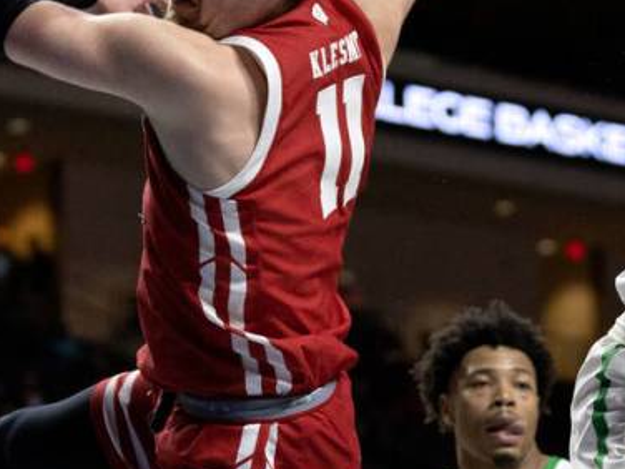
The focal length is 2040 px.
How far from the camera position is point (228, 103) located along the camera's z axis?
3.68 meters

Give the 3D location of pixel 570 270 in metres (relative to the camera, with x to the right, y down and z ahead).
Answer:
(3.08, 0.42, 24.23)

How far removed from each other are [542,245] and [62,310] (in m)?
5.98

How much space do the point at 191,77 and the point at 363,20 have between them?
557mm

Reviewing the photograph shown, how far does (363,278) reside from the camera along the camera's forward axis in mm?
22955

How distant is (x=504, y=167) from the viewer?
20295 mm

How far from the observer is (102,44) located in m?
3.61

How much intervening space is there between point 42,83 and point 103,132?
95.8 inches

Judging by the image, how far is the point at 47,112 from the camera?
1964cm

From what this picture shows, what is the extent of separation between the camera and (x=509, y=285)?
23.7 m

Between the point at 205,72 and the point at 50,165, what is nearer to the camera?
the point at 205,72

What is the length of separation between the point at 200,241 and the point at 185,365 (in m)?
0.25

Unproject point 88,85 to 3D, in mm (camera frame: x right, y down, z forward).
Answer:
(-404, -270, 3775)

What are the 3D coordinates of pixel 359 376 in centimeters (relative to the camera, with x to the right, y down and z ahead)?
(45, 134, 1932)

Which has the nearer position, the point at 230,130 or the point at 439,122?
the point at 230,130

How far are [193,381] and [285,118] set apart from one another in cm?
52

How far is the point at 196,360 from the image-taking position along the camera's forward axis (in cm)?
385

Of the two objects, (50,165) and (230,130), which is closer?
(230,130)

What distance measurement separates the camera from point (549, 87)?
20443 mm

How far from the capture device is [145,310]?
3.93m

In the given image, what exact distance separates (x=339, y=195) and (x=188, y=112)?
43 cm
